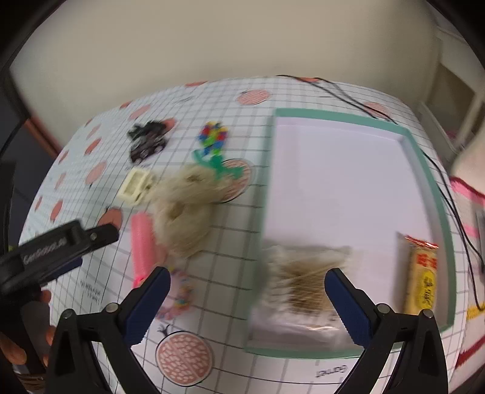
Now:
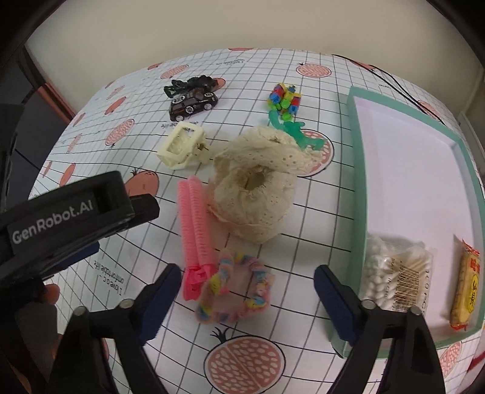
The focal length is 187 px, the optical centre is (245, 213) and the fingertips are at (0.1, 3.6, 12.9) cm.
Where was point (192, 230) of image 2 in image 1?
[139, 252]
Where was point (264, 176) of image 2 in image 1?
[183, 208]
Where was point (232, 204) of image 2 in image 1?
[161, 231]
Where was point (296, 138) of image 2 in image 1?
[216, 170]
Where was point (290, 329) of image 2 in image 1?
[213, 327]
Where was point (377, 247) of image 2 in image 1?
[274, 256]
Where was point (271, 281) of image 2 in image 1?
[191, 287]
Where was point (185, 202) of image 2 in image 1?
[135, 231]
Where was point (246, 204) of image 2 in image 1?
[169, 230]
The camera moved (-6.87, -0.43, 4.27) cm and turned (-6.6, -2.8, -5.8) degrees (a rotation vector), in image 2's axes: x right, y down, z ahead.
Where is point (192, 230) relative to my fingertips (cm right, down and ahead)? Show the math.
Match in image 1: (139, 252)
Lens distortion: too large to triangulate
Depth by eye ~ 14.3 cm
Right of the camera = (x - centre x) * depth / focal length = (192 - 245) * 14.3 / 187 = -4.1 cm
Down from the camera = (y - centre y) * depth / focal length = (230 - 213) * 14.3 / 187 = 1.3 cm
Offset = (right, down, depth) - fingertips = (-4.1, 1.3, 14.3) - (0.1, 3.6, 12.9) = (-4.2, -2.3, 1.4) cm
Would the fingertips close on that exact spot? no
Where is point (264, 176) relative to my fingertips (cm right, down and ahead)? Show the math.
Match in image 1: (183, 208)
Lens distortion: small
Without the rotation = (183, 208) rotated by (6.6, 2.8, 5.8) degrees = (194, 181)
Disparity in x = 194 - 264 = -70 px
Pixels from centre = 194 - 245 = -51 px
Depth = (focal length * move right - pixels from centre * move ahead) / disparity = (187 * (-6.87) - (-51) * 4.27) / (-70) = (-1284.69 - (-217.77)) / (-70) = -1066.92 / (-70) = 15.2 cm
Right of the camera = (x - centre x) * depth / focal length = (264 - 245) * 15.2 / 187 = 1.5 cm
Down from the camera = (y - centre y) * depth / focal length = (176 - 213) * 15.2 / 187 = -3.0 cm
Offset = (right, down, depth) - fingertips = (1.5, -3.0, 15.2) - (0.1, 3.6, 12.9) = (1.4, -6.6, 2.3) cm
Would the fingertips close on that exact spot? no
